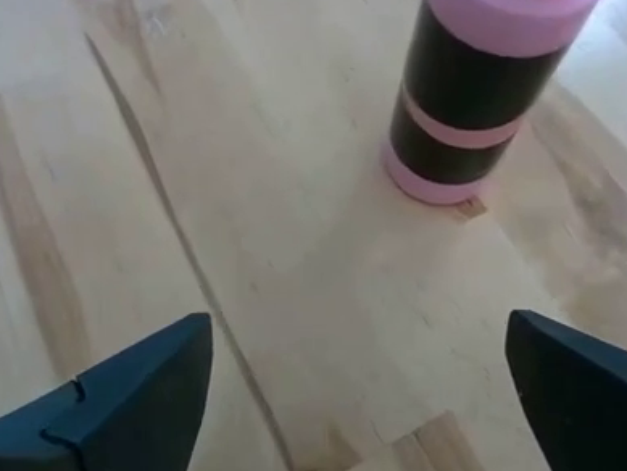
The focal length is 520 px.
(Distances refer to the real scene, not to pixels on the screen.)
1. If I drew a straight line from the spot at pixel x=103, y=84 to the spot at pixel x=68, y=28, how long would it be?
30 millimeters.
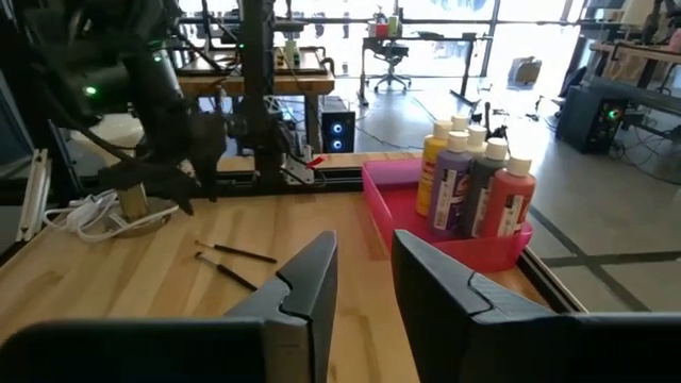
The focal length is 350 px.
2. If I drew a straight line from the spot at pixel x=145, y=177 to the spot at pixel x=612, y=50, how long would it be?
3862 millimeters.
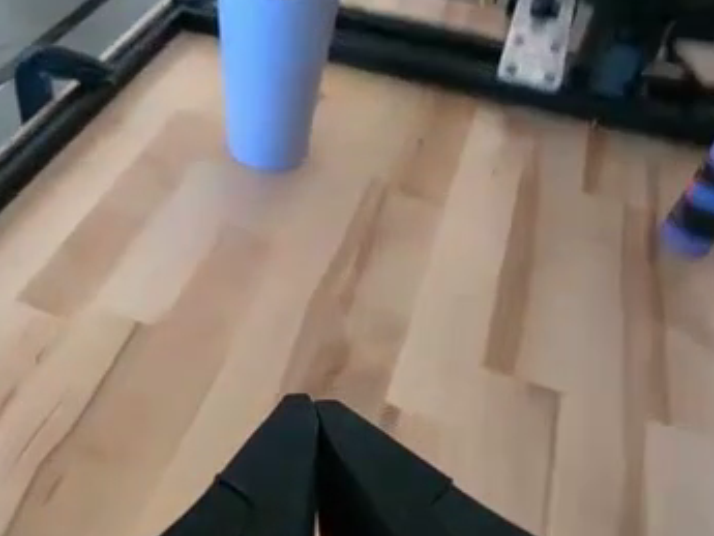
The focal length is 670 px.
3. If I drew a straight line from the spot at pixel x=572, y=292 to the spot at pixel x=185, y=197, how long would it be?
255 millimeters.
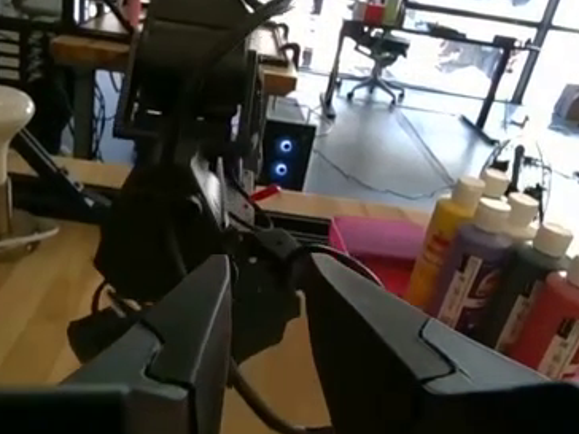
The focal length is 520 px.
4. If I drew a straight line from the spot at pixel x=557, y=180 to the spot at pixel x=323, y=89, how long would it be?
1818 millimeters.
